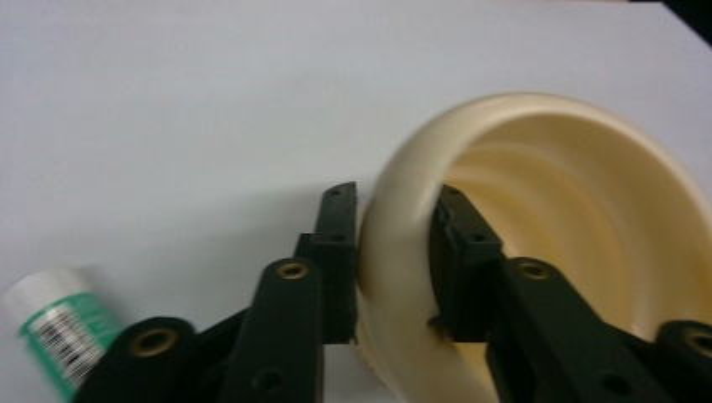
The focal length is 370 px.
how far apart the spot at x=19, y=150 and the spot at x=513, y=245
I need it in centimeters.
24.1

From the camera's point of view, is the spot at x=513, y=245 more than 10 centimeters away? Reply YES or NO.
YES

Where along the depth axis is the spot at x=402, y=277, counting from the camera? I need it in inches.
3.3

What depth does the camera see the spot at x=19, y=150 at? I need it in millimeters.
176

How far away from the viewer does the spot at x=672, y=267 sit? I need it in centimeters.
11.7

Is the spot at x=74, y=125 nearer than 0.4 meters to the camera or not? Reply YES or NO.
YES

